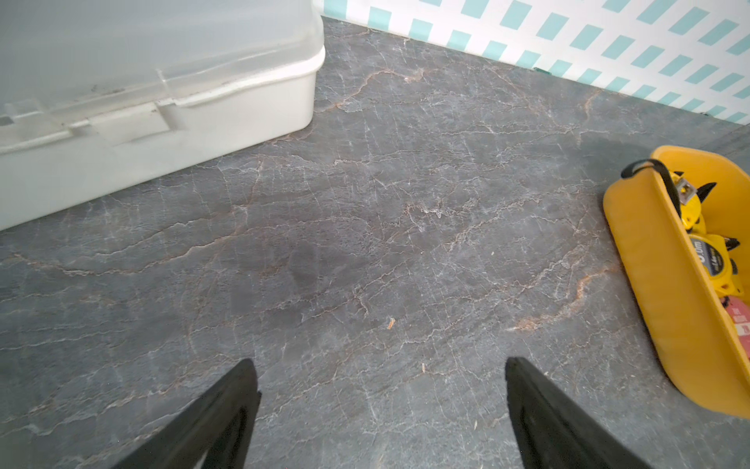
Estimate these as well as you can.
The arm's lateral step to align the jaws with the black strap @ x=641, y=163 is 26.9 cm right.
The approach depth from the fingertips to the black strap @ x=641, y=163 is about 20.4 cm.
